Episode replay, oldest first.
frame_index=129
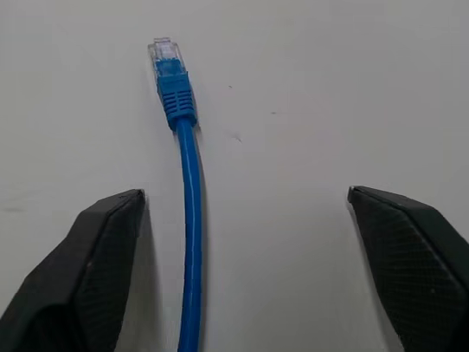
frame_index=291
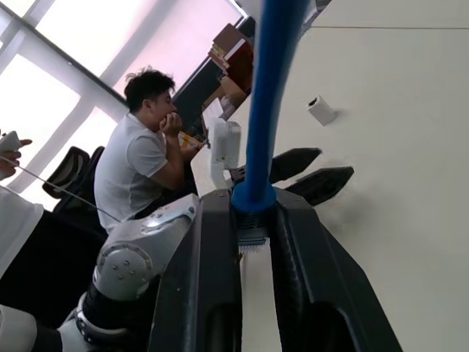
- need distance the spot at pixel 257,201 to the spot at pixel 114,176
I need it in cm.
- 112.8 centimeters
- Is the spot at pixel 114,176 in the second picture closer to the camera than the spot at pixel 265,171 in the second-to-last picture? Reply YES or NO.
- NO
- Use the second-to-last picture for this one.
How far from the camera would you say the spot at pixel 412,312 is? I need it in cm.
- 7.3 centimeters
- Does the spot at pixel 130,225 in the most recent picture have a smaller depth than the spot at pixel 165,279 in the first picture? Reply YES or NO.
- NO
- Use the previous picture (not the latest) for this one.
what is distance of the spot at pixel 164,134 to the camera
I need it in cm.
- 11.8 centimeters
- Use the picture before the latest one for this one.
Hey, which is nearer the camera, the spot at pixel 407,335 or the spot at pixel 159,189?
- The spot at pixel 407,335
